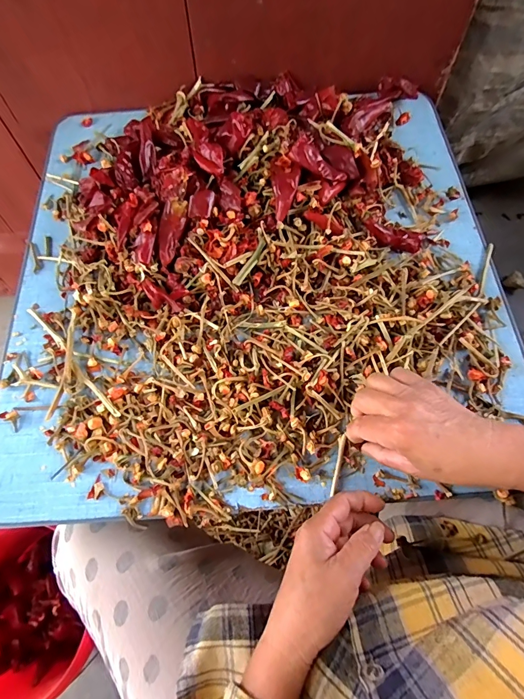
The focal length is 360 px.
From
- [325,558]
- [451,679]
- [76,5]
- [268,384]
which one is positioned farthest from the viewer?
[76,5]

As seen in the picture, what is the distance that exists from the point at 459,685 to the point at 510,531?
0.208 meters

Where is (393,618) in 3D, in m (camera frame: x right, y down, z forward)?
(0.096, 0.196, 0.262)

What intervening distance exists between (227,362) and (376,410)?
15.6 centimetres

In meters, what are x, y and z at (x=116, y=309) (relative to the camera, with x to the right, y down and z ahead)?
(-0.164, -0.045, 0.406)

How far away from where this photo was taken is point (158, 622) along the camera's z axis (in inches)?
13.11

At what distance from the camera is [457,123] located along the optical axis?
2.435 ft

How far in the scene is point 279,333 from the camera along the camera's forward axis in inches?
15.46

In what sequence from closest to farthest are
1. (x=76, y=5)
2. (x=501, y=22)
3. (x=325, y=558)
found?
(x=325, y=558) < (x=76, y=5) < (x=501, y=22)

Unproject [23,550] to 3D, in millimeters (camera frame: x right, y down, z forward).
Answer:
(-466, 391, 701)

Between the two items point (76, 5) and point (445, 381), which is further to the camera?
point (76, 5)

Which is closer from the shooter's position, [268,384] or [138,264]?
[268,384]

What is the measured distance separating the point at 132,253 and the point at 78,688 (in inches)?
31.56

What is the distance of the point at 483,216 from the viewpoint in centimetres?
109.8

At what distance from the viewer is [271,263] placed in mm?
417

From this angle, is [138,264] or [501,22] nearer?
[138,264]

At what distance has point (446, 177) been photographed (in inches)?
19.19

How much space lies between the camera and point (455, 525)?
35.3 cm

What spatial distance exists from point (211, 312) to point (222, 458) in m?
0.157

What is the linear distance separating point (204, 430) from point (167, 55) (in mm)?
516

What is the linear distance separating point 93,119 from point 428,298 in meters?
0.543

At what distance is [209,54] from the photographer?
1.633 ft

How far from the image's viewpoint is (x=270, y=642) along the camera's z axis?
250 mm
